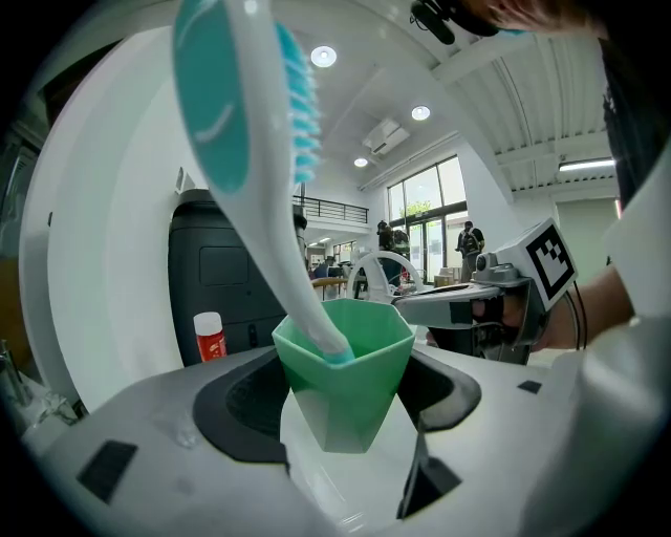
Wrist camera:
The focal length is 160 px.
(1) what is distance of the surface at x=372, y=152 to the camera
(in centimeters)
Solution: Around 477.9cm.
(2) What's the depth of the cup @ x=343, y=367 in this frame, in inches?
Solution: Around 2.5in.
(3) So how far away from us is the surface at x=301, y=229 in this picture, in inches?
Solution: Around 26.4in.
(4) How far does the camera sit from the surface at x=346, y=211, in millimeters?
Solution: Around 6515mm.
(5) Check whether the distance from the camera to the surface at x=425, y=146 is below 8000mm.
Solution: Yes.
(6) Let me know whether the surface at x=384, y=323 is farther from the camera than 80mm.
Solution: Yes.
